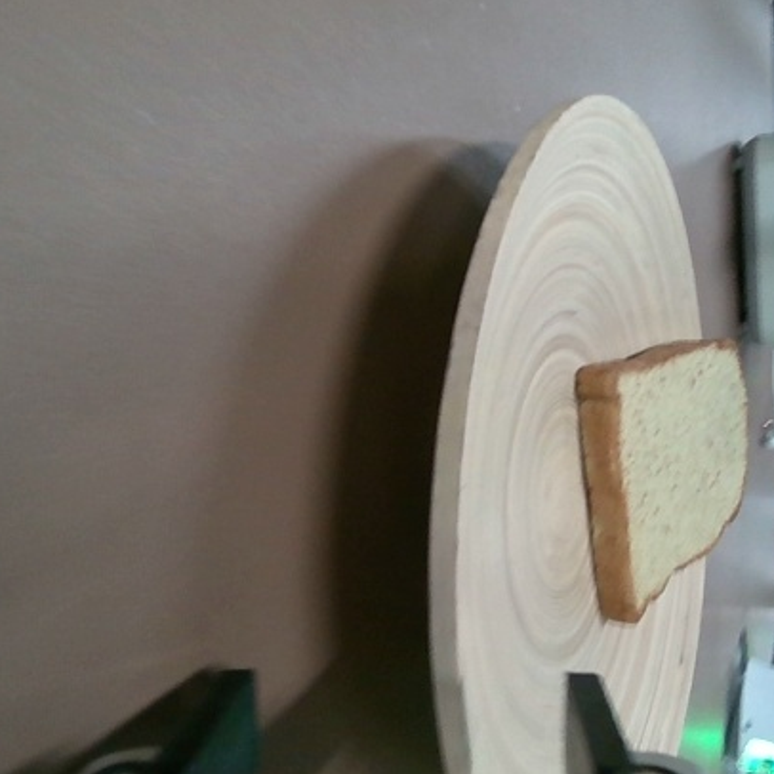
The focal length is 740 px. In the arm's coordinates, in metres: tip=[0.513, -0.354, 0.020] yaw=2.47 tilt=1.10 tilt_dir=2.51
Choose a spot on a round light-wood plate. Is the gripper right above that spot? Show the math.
Round light-wood plate: at (580, 271)
Spot straight below the gripper: (411, 703)
Error right in the picture ≈ 0.140 m
Error up in the picture ≈ 0.114 m
Picture right, in the arm's axes = (cos(yaw), sin(yaw)) = (cos(2.47), sin(2.47)) = (-0.783, 0.622)
Picture up, in the arm's axes = (-sin(yaw), cos(yaw)) = (-0.622, -0.783)
Move = error right × picture right + error up × picture up = 0.140 × (-0.783, 0.622) + 0.114 × (-0.622, -0.783) = (-0.181, -0.002) m
Goal = tip + move = (0.513, -0.354) + (-0.181, -0.002) = (0.332, -0.356) m
Length of the move = √((-0.181)² + (-0.002)²) = 0.181 m
Lined up (within 0.02 m)? 0.181 ≥ 0.02, so no
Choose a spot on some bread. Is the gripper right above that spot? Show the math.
Bread: at (666, 410)
Spot straight below the gripper: (411, 703)
Error right in the picture ≈ 0.203 m
Error up in the picture ≈ 0.058 m
Picture right, in the arm's axes = (cos(yaw), sin(yaw)) = (cos(2.47), sin(2.47)) = (-0.783, 0.622)
Picture up, in the arm's axes = (-sin(yaw), cos(yaw)) = (-0.622, -0.783)
Move = error right × picture right + error up × picture up = 0.203 × (-0.783, 0.622) + 0.058 × (-0.622, -0.783) = (-0.195, 0.081) m
Goal = tip + move = (0.513, -0.354) + (-0.195, 0.081) = (0.318, -0.273) m
Length of the move = √((-0.195)² + 0.081²) = 0.211 m
Lined up (within 0.02 m)? 0.211 ≥ 0.02, so no
